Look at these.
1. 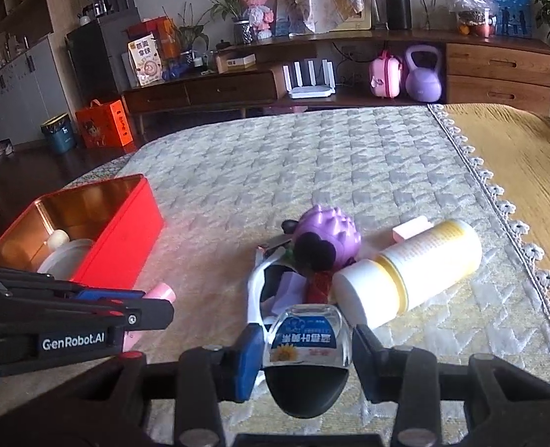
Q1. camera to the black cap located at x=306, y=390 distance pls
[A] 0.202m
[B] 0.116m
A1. [B] 0.116m

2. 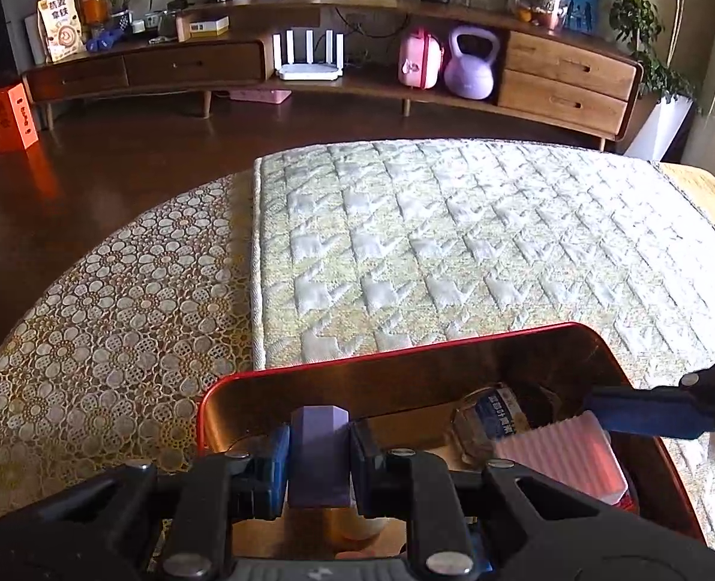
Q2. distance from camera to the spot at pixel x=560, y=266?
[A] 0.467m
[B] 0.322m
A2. [B] 0.322m

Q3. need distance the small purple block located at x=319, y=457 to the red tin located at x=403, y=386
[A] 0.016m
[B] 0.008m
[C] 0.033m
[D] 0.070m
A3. [D] 0.070m

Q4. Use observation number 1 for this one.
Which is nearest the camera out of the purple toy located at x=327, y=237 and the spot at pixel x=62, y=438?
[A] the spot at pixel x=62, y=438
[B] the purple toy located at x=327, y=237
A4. [A] the spot at pixel x=62, y=438

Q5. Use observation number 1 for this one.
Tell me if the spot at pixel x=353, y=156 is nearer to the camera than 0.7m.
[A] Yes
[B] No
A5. [A] Yes

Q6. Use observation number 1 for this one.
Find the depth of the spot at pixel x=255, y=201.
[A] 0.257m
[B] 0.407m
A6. [B] 0.407m

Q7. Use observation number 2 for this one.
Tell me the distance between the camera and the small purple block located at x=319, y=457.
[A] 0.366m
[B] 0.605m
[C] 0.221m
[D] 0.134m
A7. [D] 0.134m

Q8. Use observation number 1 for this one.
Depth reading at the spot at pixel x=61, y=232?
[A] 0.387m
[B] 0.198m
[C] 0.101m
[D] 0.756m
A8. [A] 0.387m

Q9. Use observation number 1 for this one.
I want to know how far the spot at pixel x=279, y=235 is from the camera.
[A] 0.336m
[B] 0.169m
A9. [A] 0.336m

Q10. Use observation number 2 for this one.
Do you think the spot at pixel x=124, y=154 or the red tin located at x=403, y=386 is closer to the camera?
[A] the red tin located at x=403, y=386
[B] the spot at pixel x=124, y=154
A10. [A] the red tin located at x=403, y=386

